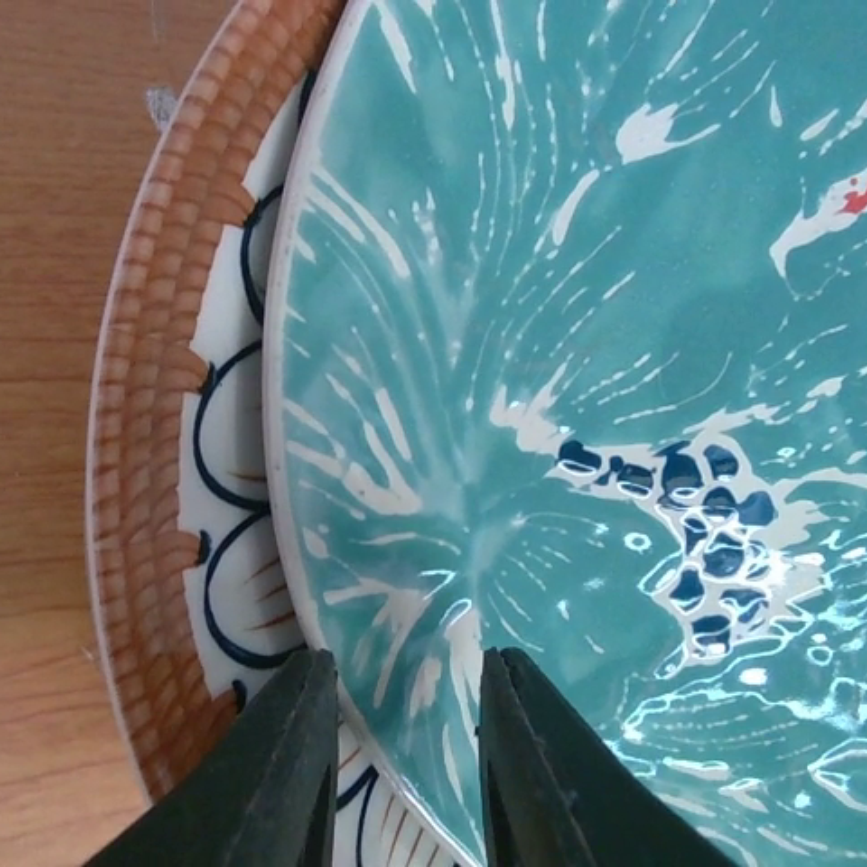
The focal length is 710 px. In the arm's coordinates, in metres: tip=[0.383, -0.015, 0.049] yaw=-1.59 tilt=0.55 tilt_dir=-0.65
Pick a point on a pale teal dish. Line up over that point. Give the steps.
Pale teal dish: at (622, 407)
Where the gripper would land: (391, 679)
Gap right in the picture ≈ 0.037 m
Gap up in the picture ≈ 0.039 m
Picture right, in the arm's axes = (cos(yaw), sin(yaw)) = (cos(-1.59), sin(-1.59)) = (-0.019, -1.000)
Picture up, in the arm's axes = (-sin(yaw), cos(yaw)) = (1.000, -0.019)
Move = gap right × picture right + gap up × picture up = 0.037 × (-0.019, -1.000) + 0.039 × (1.000, -0.019) = (0.038, -0.038) m
New position = tip + move = (0.383, -0.015) + (0.038, -0.038) = (0.421, -0.053) m
Distance to move = √(0.038² + (-0.038)²) = 0.054 m
Lined up before the move (within 0.02 m)? 0.054 ≥ 0.02, so no
